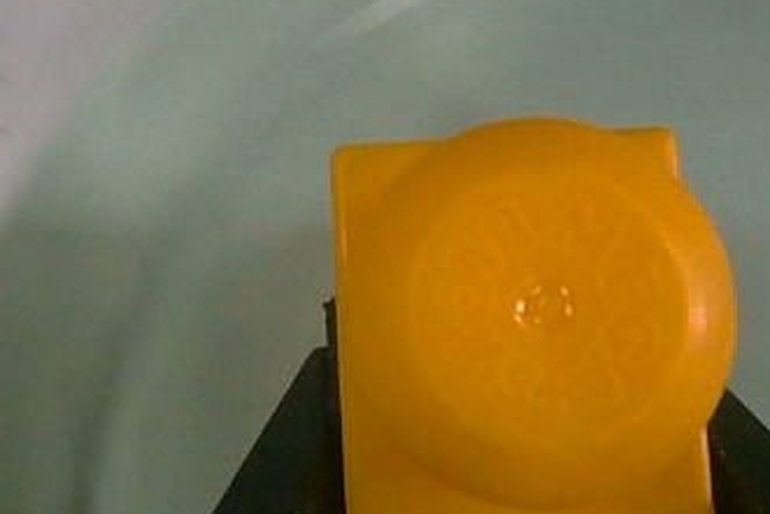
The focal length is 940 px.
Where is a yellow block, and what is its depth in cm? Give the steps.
Location: (538, 312)
Edge pixels: (346, 426), (711, 413)
Apparent size = √((711 − 346)² + (426 − 413)²) = 365 px
Physical size ≈ 2.8 cm
Depth = focal length × physical size / apparent size = 940 × 2.8 / 365 = 7.2 cm
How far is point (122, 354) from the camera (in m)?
0.124
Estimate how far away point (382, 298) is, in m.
0.069
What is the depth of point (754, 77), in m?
0.137
